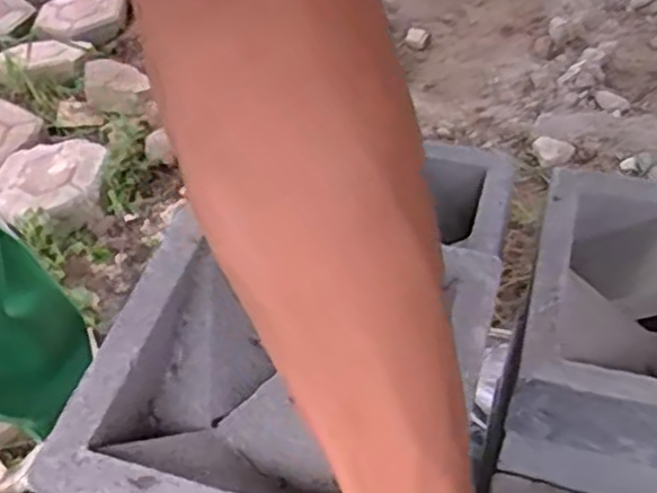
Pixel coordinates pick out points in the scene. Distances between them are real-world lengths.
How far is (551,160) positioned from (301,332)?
1248mm

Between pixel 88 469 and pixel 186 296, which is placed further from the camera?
pixel 186 296

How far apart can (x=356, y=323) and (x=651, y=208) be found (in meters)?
0.41

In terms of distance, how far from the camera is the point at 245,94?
216 mm

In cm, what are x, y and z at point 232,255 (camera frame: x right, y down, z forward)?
(-3.2, 0.3, 25.4)

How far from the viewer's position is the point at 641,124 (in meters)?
1.51

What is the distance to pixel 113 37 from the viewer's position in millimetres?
1742

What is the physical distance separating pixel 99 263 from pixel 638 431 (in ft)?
2.94

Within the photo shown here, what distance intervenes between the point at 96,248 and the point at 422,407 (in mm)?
1054

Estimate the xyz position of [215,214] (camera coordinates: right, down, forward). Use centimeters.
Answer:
(-3.7, -1.0, 25.1)

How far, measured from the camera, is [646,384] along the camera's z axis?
49.6 cm

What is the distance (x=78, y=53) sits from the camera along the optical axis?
62.81 inches

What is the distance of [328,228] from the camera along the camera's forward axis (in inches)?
8.89

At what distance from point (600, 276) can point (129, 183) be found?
3.048ft

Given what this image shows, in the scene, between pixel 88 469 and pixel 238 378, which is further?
pixel 238 378

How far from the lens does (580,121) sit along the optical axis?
1514 mm

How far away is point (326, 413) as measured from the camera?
0.26m

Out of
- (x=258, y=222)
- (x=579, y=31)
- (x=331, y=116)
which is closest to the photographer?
(x=331, y=116)

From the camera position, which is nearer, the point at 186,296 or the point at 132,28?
the point at 186,296

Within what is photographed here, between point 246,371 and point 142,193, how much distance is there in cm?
91.0

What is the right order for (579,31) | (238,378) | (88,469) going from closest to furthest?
(88,469)
(238,378)
(579,31)

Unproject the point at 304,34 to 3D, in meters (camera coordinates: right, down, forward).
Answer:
(-0.007, -0.059, 0.215)

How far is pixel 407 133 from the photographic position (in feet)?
0.79
